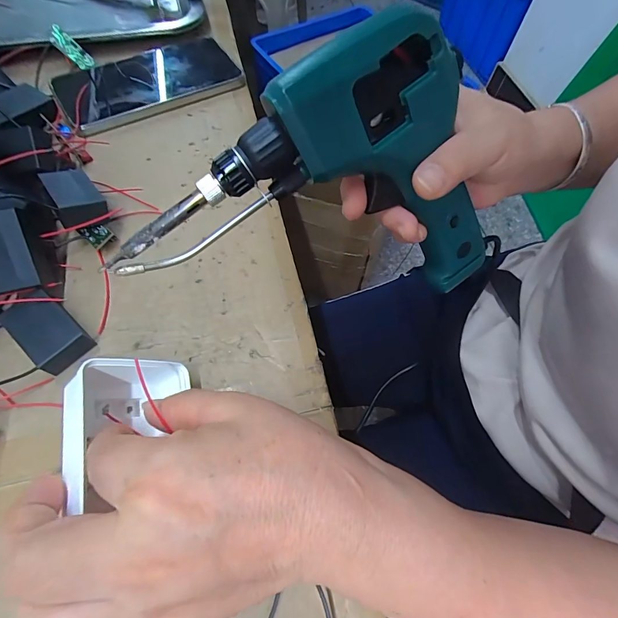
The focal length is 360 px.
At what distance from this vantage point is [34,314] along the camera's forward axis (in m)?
0.217

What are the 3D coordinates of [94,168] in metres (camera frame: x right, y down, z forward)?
(-0.178, -0.117, 0.302)

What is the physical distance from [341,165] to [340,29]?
1531 millimetres

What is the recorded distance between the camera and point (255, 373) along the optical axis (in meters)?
0.224

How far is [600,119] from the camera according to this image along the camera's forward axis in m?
0.260

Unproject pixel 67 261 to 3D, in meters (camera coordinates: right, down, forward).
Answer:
(-0.172, -0.034, 0.260)

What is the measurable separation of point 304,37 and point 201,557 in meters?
1.524

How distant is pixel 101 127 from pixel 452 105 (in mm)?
293

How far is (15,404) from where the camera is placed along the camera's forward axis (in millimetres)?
211

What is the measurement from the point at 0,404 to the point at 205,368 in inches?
4.49

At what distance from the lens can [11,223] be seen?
21.9cm

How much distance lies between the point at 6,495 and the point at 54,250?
0.152 metres

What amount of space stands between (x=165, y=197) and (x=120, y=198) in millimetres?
33

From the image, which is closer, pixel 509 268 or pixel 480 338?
pixel 480 338

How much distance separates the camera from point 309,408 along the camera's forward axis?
21.6 centimetres

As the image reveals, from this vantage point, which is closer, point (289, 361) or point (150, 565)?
point (150, 565)

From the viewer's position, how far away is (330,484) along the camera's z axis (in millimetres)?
134

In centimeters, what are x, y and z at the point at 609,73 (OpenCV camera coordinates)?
(96.2, -75.4, 112.2)

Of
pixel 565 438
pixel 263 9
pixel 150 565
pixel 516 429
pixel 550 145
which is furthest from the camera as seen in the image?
pixel 263 9

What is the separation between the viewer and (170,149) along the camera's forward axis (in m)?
0.314

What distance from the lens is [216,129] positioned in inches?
12.90

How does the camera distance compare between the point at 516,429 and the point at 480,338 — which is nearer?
the point at 516,429

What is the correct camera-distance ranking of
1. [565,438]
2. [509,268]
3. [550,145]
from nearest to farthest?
[550,145], [565,438], [509,268]
